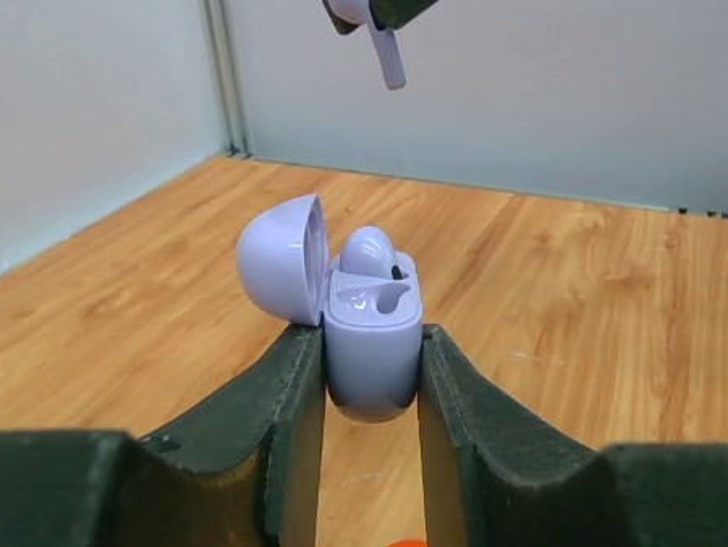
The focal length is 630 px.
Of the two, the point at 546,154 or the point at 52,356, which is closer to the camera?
the point at 52,356

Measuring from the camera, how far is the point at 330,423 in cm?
44.2

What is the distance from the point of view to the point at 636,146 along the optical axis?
745 mm

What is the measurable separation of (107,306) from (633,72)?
61.8 centimetres

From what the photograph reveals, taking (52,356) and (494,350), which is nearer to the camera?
(494,350)

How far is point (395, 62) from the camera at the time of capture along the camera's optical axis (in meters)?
0.166

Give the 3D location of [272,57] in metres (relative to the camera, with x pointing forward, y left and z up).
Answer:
(0.911, 0.133, 0.314)

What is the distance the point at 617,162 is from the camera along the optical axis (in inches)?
30.13

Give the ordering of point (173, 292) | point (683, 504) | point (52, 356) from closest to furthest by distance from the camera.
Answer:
point (683, 504) < point (52, 356) < point (173, 292)

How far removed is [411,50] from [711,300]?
1.581ft

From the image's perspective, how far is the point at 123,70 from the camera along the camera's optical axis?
79.4 centimetres

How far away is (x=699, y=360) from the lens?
1.527 feet

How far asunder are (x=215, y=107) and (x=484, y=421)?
3.122ft

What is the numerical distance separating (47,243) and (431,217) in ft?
1.449

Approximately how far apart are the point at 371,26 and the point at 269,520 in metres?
0.127

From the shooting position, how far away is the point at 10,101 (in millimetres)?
668

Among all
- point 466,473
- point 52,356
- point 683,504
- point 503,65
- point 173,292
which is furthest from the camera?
point 503,65

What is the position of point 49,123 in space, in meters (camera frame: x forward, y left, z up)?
(0.714, 0.358, 0.170)

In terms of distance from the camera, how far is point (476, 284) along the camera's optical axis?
58.1cm

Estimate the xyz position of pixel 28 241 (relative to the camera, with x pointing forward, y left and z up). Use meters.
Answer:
(0.716, 0.380, 0.036)

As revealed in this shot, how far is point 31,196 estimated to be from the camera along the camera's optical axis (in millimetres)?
713

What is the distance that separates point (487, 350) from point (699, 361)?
0.156 meters

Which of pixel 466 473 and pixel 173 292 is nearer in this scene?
pixel 466 473
